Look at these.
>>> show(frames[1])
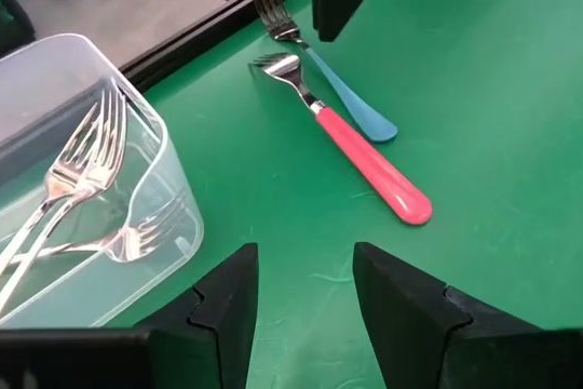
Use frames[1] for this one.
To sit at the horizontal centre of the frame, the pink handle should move left.
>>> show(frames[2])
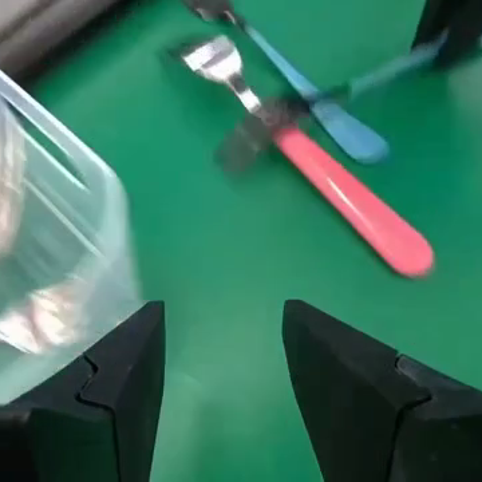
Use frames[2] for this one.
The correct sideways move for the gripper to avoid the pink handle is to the left.
